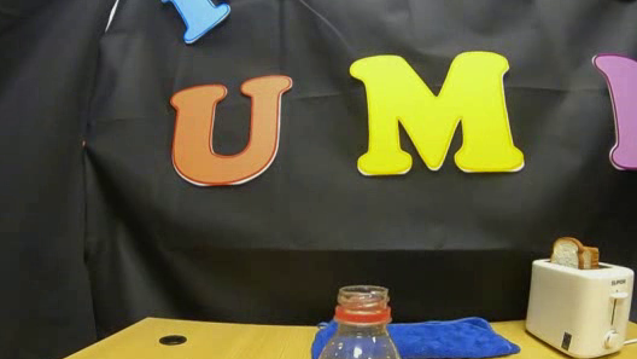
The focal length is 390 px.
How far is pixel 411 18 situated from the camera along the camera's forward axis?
79.7 cm

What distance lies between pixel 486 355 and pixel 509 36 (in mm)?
720

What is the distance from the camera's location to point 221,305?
72.9 cm

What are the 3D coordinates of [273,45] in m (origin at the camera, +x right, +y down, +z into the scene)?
(-0.100, -0.370, 0.876)

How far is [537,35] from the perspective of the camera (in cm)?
71.2

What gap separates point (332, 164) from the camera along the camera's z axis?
0.742 meters

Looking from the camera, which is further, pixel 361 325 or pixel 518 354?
pixel 518 354

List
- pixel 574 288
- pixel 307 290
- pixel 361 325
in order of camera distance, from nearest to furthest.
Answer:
pixel 361 325, pixel 574 288, pixel 307 290

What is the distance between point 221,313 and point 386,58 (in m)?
0.695

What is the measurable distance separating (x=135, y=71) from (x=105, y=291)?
0.663 meters

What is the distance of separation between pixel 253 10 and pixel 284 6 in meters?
0.083

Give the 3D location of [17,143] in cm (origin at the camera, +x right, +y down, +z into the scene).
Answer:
(-67.3, -13.4, 68.5)

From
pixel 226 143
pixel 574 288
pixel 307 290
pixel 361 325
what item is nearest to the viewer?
pixel 361 325

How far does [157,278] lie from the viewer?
0.776m

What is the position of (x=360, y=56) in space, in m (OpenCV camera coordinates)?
(0.092, -0.305, 0.796)

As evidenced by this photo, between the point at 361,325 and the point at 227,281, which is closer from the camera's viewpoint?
the point at 361,325

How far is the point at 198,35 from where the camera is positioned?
3.163 feet

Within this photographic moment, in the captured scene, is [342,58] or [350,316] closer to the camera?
[350,316]

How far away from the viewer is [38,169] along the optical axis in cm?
72.3

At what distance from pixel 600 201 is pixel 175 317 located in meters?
0.944

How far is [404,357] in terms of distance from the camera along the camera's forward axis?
1.599 ft

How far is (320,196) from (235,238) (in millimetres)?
190

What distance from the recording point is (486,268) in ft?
2.090
